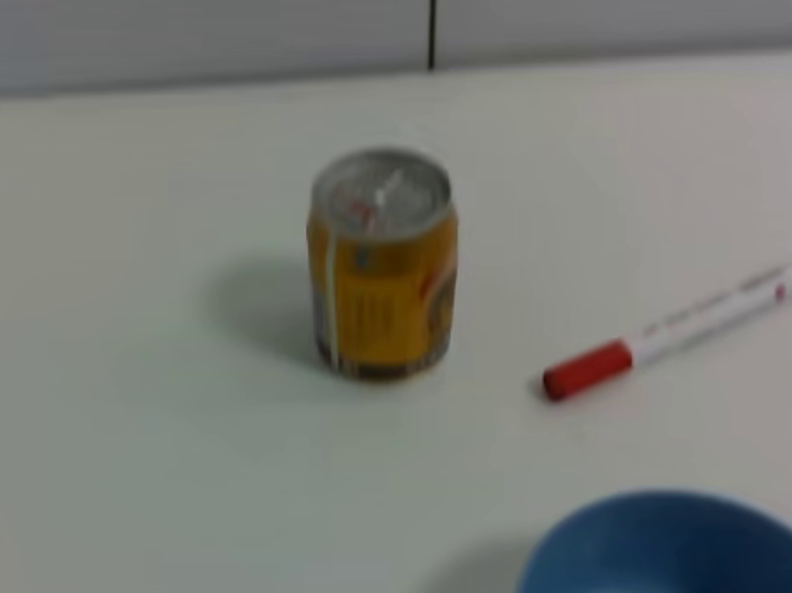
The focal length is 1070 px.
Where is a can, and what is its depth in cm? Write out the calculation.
Pixel: (382, 212)
Opposite edges: (381, 150), (381, 379)
Size in pixels = 379 - 150 = 229 px
Real size: about 10.6 cm
Depth = focal length * real size / size in pixels = 1070 * 10.6 / 229 = 49.5 cm
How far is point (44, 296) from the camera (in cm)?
57.0
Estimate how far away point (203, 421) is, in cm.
50.5
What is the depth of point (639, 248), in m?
0.571
